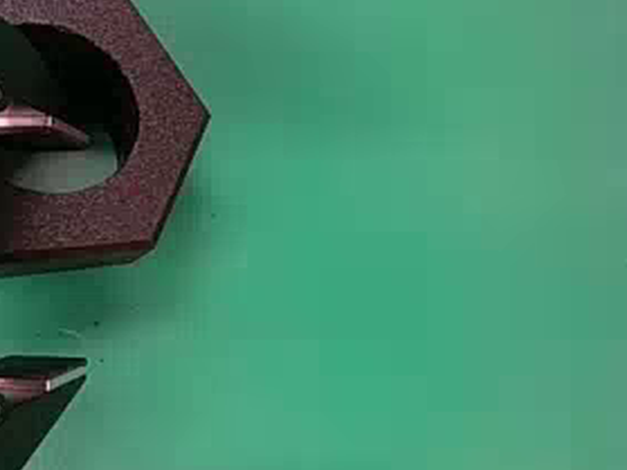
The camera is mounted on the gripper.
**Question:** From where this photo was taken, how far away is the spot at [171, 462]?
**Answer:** Roughly 0.244 m from the viewpoint.

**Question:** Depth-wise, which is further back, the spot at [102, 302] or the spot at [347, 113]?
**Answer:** It would be the spot at [347, 113].

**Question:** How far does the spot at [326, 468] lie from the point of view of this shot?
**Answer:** The spot at [326, 468] sits about 0.271 m away.

